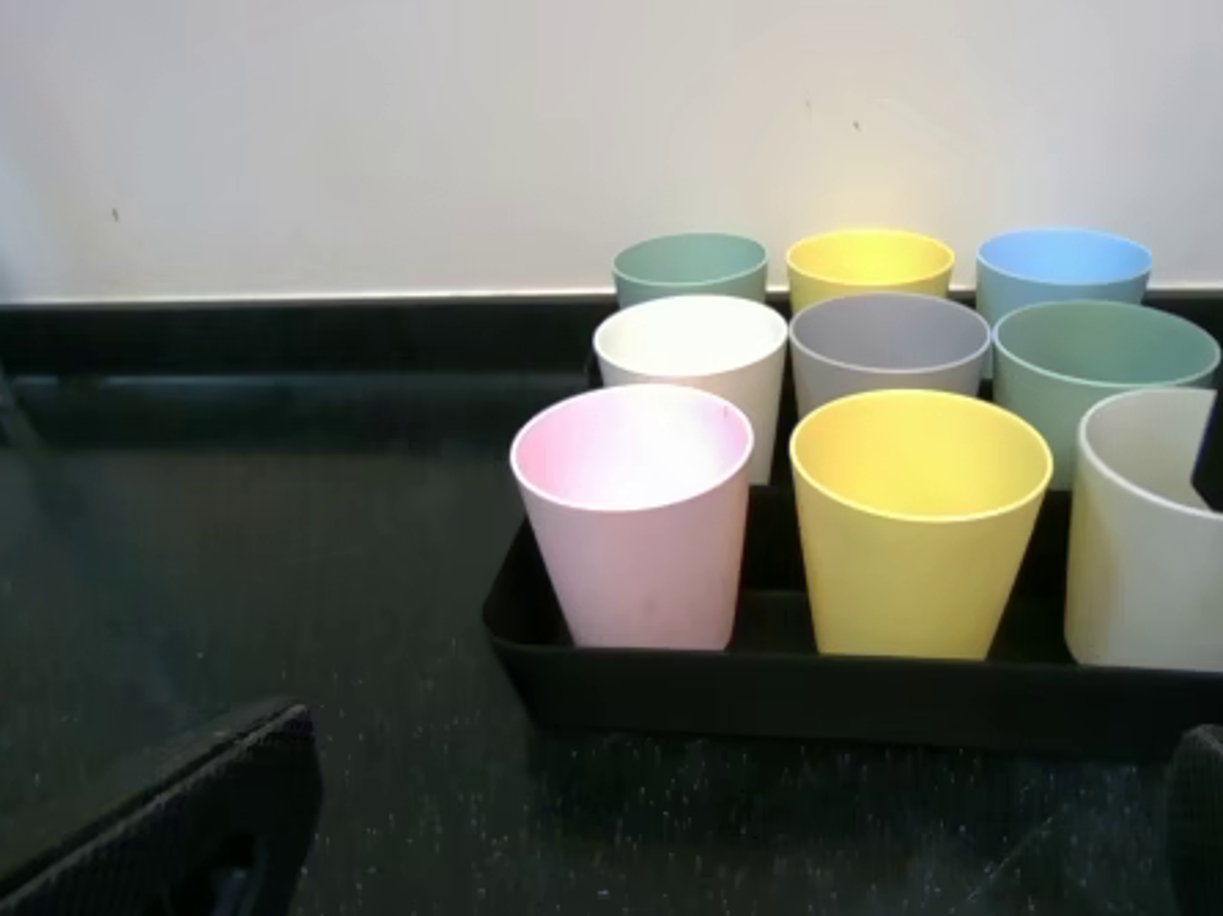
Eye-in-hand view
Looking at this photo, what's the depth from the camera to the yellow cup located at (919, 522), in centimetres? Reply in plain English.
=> The z-distance from the camera to the yellow cup located at (919, 522) is 22.7 centimetres.
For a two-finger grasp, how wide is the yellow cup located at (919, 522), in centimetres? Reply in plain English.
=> The yellow cup located at (919, 522) has a width of 6.4 centimetres.
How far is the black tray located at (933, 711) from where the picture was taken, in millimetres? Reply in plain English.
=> The camera is separated from the black tray located at (933, 711) by 263 millimetres.
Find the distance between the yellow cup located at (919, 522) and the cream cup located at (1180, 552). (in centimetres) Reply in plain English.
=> Between the yellow cup located at (919, 522) and the cream cup located at (1180, 552), the distance is 7.4 centimetres.
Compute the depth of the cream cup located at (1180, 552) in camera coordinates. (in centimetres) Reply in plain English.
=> The range from the camera to the cream cup located at (1180, 552) is 23.7 centimetres.
